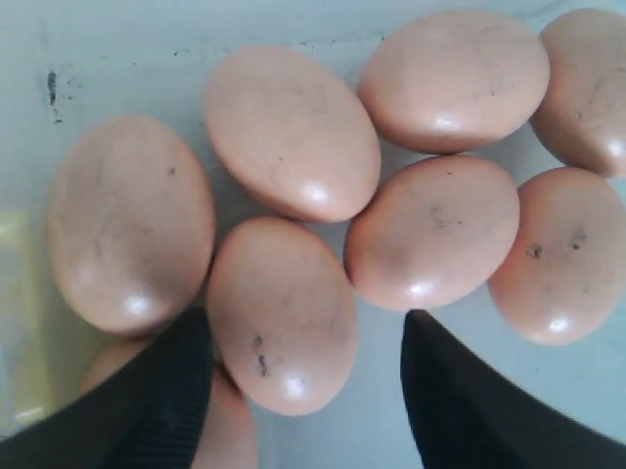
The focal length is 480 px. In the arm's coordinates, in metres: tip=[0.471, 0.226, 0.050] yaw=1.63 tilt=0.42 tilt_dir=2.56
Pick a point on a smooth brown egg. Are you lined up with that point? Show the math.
Smooth brown egg: pixel (131, 219)
Spot straight below the gripper: (304, 337)
Gap right in the image ≈ -0.042 m
Gap up in the image ≈ 0.030 m
Image right, in the arm's axes = (cos(yaw), sin(yaw)) = (cos(1.63), sin(1.63)) = (-0.059, 0.998)
Image up, in the arm's axes = (-sin(yaw), cos(yaw)) = (-0.998, -0.059)
Move = gap right × image right + gap up × image up = -0.042 × (-0.059, 0.998) + 0.030 × (-0.998, -0.059) = (-0.027, -0.044) m
Goal = tip + move = (0.471, 0.226) + (-0.027, -0.044) = (0.444, 0.182) m
Distance to move = √((-0.027)² + (-0.044)²) = 0.052 m
Lined up (within 0.02 m)? 0.052 ≥ 0.02, so no
